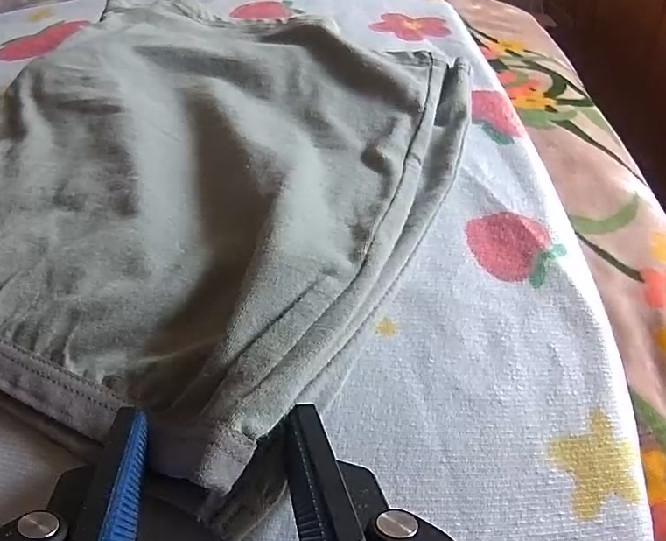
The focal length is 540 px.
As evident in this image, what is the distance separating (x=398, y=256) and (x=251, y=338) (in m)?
0.060

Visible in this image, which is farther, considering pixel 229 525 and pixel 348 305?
pixel 348 305

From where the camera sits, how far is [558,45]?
71.92 inches

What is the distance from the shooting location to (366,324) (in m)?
0.154

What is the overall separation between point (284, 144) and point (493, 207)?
0.275ft

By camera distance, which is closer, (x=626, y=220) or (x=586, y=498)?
(x=586, y=498)

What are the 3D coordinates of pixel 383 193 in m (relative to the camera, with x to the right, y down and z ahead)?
(0.018, -0.027, 0.188)

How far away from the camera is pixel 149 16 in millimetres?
309

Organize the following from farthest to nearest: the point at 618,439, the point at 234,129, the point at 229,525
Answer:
the point at 234,129
the point at 618,439
the point at 229,525

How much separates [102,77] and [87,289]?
0.455ft

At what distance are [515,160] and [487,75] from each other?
3.51 inches

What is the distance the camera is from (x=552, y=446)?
0.132 m

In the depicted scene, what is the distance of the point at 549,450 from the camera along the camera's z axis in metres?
0.131

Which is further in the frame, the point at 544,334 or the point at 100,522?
the point at 544,334

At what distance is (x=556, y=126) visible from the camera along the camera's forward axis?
2.611 feet

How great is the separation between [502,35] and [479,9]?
194 mm

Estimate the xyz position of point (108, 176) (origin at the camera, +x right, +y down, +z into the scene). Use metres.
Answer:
(-0.083, -0.036, 0.188)

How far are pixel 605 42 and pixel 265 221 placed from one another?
1.819 metres

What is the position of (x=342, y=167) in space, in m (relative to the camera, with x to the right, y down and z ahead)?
(0.004, -0.039, 0.203)

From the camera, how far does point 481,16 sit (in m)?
1.211

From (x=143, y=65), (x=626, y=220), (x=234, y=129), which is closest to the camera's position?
(x=234, y=129)

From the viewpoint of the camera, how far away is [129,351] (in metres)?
0.135

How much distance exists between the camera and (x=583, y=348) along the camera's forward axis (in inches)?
6.09
